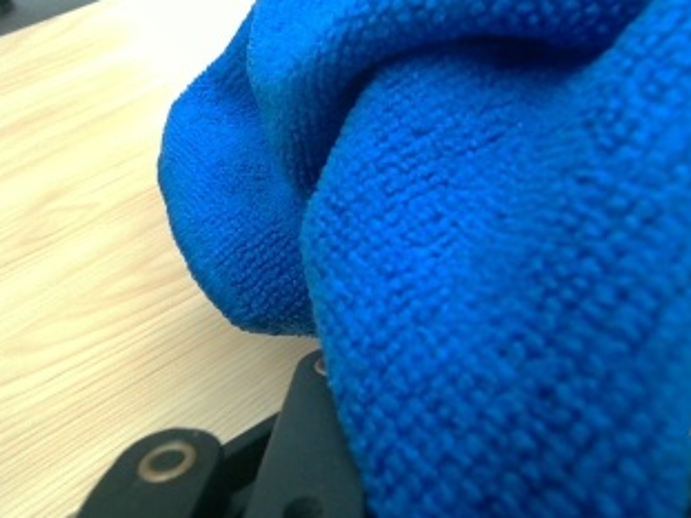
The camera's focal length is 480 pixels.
> How far off is the cloth seen at (x=512, y=252) from whoever took this picture?
(A) 60 millimetres
(B) 20 millimetres
(C) 35 millimetres
A
> The spot at pixel (x=129, y=138) is it farther from camera than the spot at pixel (x=156, y=236)?
(A) Yes
(B) No
A
> The spot at pixel (x=136, y=254) closer than 360 millimetres to the lens?
(A) No
(B) Yes
B
> What's the 3D distance the spot at pixel (x=661, y=254) to the cloth seen at (x=512, y=252)?
(A) 17 millimetres
(B) 28 millimetres
A
> Which has the larger depth value, the spot at pixel (x=661, y=254) or the spot at pixel (x=125, y=492)?
(A) the spot at pixel (x=125, y=492)
(B) the spot at pixel (x=661, y=254)
A
> Let me know whether the spot at pixel (x=392, y=150) is farther from the camera than 130 millimetres.
(A) No
(B) Yes
A
> So how far away from us is the spot at pixel (x=172, y=312) in this picture?
(A) 198 millimetres
(B) 771 millimetres
(C) 490 millimetres
(D) 311 millimetres
A
